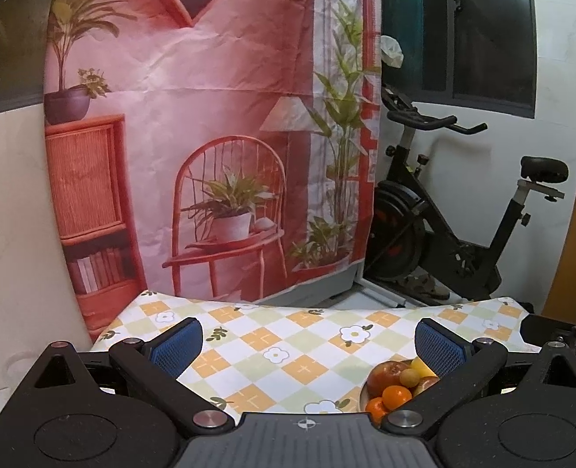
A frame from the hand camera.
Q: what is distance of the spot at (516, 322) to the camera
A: 57.0 centimeters.
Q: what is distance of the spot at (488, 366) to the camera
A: 7.2 centimeters.
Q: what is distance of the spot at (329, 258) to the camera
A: 138.8 centimeters.
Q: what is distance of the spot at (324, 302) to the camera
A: 147.1 centimeters.
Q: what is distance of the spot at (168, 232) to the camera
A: 89.8 centimeters.
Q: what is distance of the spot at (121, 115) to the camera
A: 71.4 centimeters.
